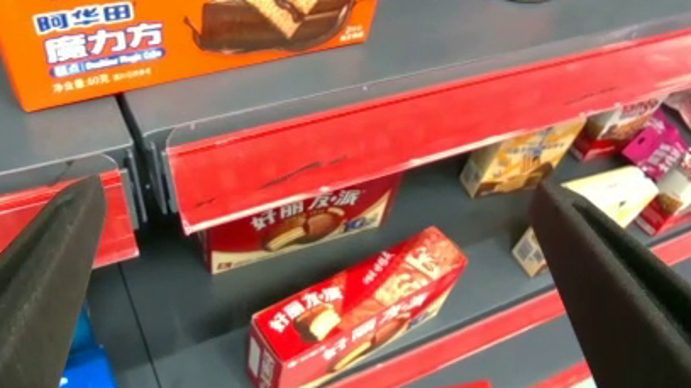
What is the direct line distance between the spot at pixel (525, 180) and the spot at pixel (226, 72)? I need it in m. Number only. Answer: 0.684
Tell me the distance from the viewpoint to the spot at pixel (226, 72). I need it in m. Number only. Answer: 0.267
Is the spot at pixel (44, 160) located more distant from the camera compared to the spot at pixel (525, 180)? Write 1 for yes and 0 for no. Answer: 0
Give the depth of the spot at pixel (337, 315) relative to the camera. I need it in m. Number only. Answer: 0.539
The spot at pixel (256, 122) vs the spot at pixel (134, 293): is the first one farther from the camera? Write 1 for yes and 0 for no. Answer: 0
